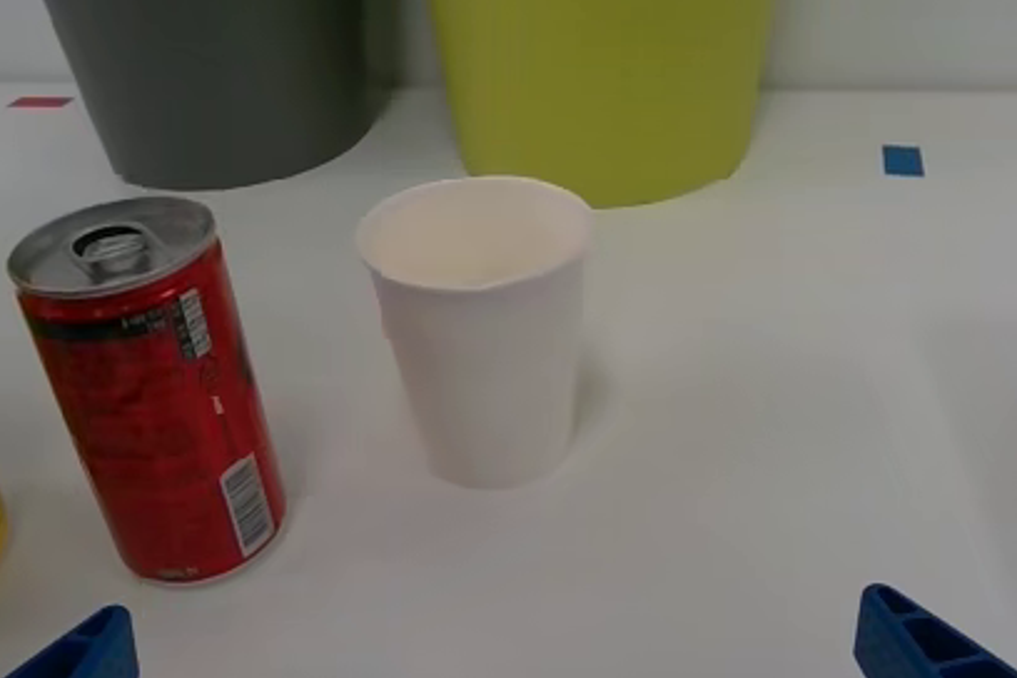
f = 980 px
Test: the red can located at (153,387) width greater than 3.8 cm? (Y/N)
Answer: Y.
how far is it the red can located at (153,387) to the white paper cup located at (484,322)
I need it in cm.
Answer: 8.9 cm.
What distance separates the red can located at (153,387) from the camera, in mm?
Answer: 247 mm.
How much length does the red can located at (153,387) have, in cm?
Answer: 11.1 cm.
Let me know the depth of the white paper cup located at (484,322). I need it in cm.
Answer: 27.1 cm.
